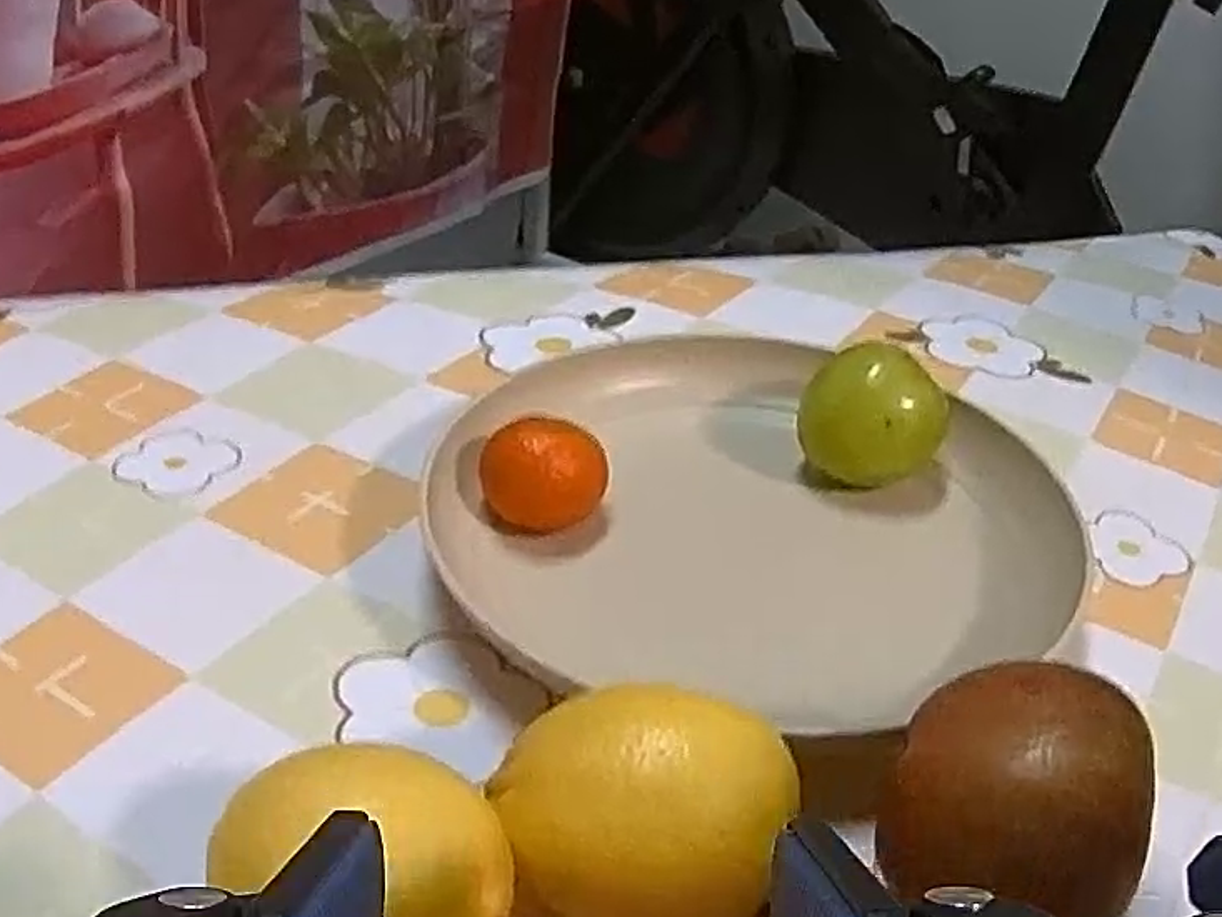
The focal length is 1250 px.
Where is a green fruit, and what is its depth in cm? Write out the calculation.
Location: (867, 410)
Endpoints: (818, 471), (923, 366)
Size in the image = sqrt((923 - 818)**2 + (471 - 366)**2) = 148 px
Physical size ~ 4.9 cm
Distance = focal length * physical size / size in the image = 1250 * 4.9 / 148 = 41.4 cm
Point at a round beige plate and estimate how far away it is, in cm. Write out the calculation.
Location: (721, 569)
Endpoints: (428, 468), (1082, 595)
Size in the image = sqrt((1082 - 428)**2 + (595 - 468)**2) = 666 px
Physical size ~ 19.5 cm
Distance = focal length * physical size / size in the image = 1250 * 19.5 / 666 = 36.6 cm
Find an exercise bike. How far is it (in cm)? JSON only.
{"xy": [692, 110], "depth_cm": 139.6}
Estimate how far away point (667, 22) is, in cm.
133.8
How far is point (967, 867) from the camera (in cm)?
23.8
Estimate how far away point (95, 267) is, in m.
0.967
